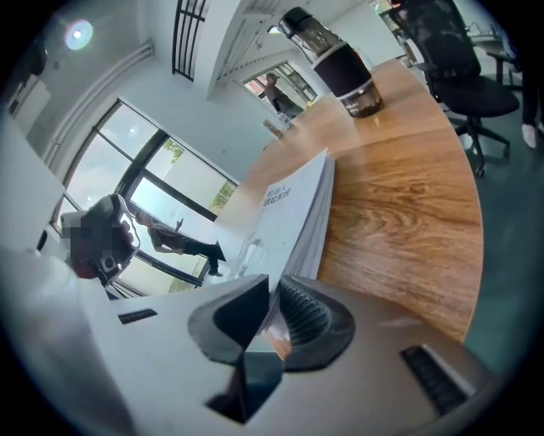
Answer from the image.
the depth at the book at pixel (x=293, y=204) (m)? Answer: 0.195 m
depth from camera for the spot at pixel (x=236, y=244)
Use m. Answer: 0.328 m
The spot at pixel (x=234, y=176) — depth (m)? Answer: 2.818 m
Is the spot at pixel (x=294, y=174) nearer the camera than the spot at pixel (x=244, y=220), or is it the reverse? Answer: the spot at pixel (x=294, y=174)
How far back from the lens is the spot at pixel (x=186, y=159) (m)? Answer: 2.504 m
